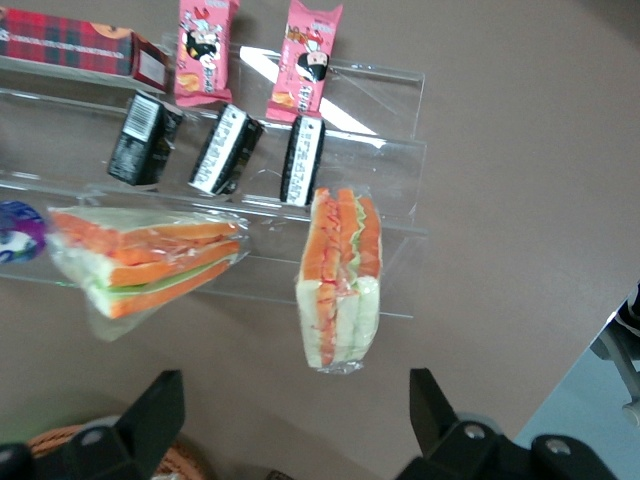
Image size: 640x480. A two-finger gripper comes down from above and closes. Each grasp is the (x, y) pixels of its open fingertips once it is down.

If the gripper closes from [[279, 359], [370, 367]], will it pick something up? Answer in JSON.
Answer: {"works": false, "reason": "off_balance"}

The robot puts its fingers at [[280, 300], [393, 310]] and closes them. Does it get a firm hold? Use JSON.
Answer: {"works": true}

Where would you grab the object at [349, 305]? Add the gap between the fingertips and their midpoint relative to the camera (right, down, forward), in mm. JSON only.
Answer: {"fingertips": [[279, 301], [394, 310]], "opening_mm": 75, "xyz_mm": [8, 42, 251]}

